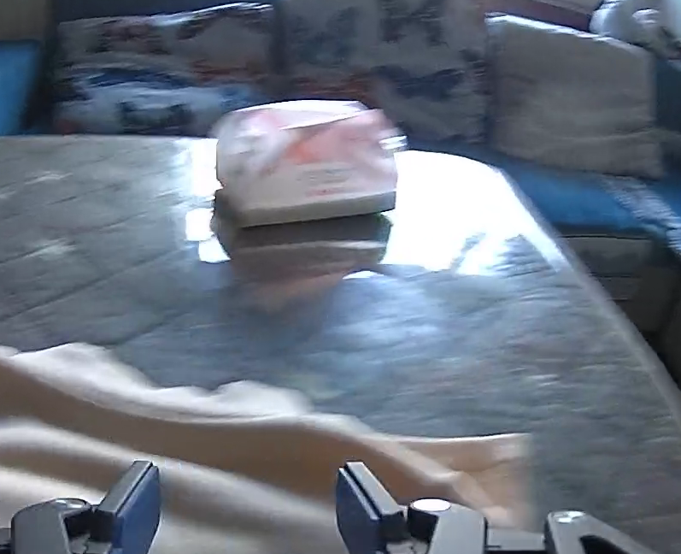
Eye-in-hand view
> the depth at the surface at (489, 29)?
About 1.814 m
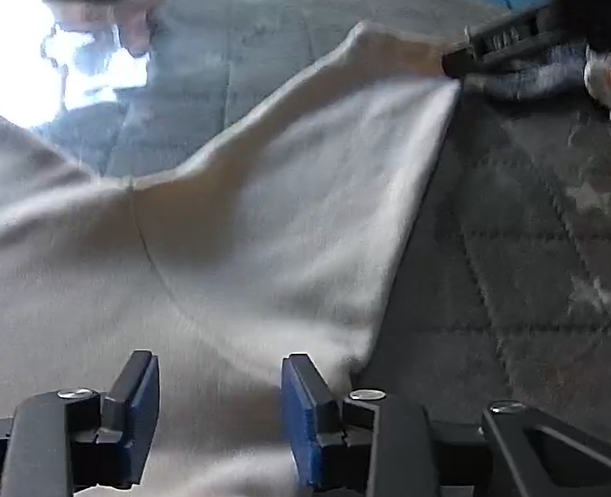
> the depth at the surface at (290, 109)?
About 0.321 m
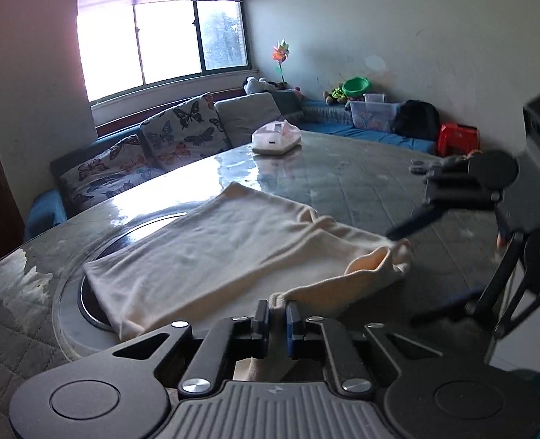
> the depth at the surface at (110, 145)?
About 1.613 m
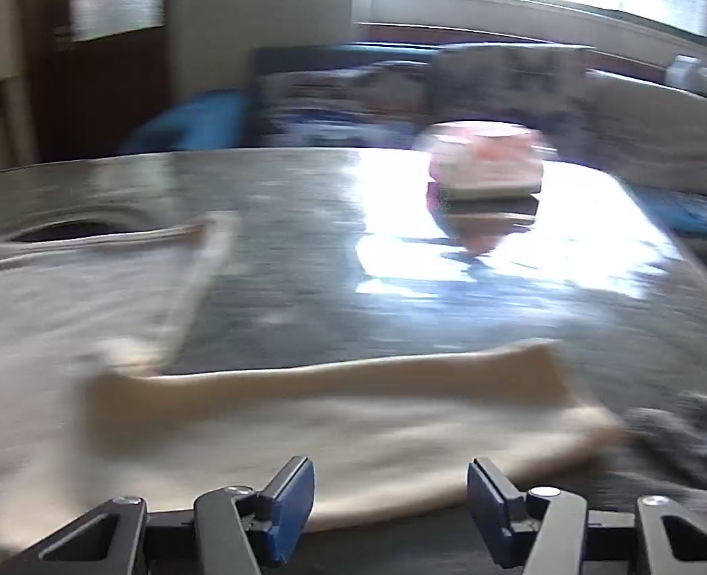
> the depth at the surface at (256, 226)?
About 0.429 m
